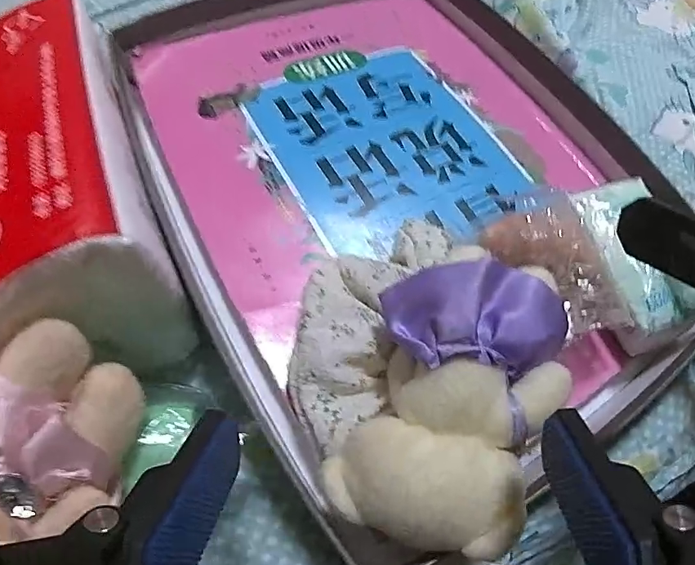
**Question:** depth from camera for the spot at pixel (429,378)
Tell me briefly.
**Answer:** The spot at pixel (429,378) sits about 14.4 cm away.

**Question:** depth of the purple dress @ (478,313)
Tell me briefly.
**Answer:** It's roughly 14.6 cm from the lens.

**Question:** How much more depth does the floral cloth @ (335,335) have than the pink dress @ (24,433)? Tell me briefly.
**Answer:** Around 6.1 cm deeper.

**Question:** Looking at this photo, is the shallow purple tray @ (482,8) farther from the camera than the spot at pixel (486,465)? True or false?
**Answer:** True.

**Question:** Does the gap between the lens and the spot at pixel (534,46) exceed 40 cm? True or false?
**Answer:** False.

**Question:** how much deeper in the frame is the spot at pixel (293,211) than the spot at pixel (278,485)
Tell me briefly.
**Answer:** The gap is 4.7 cm.

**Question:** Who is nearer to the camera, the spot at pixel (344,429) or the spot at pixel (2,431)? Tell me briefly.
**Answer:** That would be the spot at pixel (2,431).

